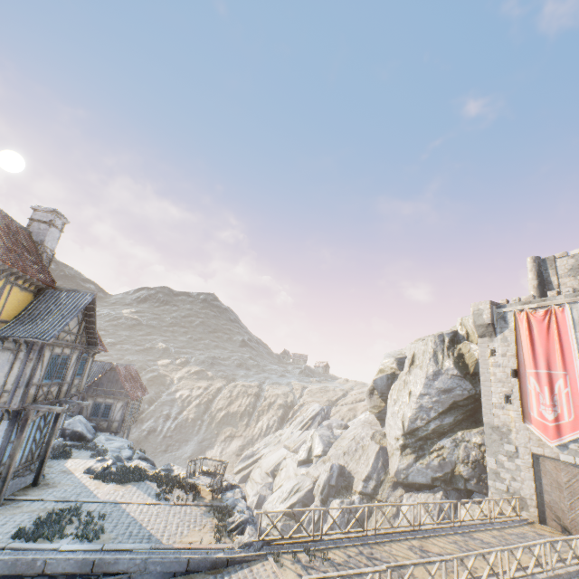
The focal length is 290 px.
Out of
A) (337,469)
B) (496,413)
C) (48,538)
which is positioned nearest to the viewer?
(48,538)

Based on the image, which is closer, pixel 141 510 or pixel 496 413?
pixel 141 510

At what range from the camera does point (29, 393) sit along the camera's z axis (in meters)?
13.5

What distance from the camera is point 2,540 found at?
10328 mm

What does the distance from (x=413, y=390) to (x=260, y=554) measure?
2208 cm

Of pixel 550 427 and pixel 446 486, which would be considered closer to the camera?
pixel 550 427

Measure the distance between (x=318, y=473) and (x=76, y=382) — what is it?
1089 inches

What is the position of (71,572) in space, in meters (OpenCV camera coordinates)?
(-7.33, 9.48, 9.71)

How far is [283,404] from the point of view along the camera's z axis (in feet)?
204

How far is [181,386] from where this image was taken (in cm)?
6638

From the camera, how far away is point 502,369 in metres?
21.8

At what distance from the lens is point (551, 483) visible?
59.2ft

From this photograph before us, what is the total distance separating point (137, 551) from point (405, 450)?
23944mm

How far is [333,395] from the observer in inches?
2731

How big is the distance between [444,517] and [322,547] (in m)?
16.7

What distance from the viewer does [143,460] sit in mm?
19531

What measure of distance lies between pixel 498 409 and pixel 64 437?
32.8 m

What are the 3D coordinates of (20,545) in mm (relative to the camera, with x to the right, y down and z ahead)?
(-9224, 8790, 9922)

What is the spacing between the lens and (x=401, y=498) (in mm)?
26750

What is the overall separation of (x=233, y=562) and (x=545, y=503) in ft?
64.6

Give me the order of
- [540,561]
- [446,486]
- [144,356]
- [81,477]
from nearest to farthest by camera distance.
[540,561] → [81,477] → [446,486] → [144,356]

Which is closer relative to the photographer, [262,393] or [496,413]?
[496,413]

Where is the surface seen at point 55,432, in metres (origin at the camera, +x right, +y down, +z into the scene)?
(-12.51, 7.67, 15.48)
